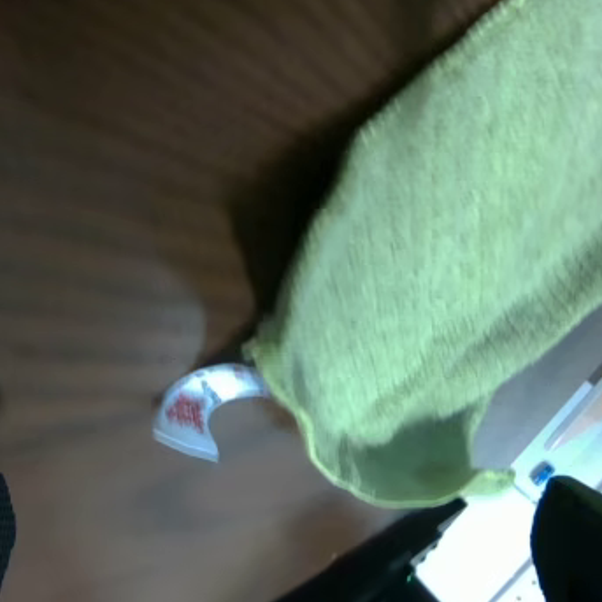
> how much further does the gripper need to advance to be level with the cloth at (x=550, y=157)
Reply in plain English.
11.9cm forward.
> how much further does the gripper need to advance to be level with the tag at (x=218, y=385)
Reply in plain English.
5.5cm forward.
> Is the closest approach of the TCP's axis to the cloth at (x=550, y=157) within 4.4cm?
no
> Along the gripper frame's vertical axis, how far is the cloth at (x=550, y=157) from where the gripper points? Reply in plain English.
Move the gripper 3.3cm up.
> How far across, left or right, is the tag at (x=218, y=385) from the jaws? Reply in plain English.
I'd say 1.2cm left.
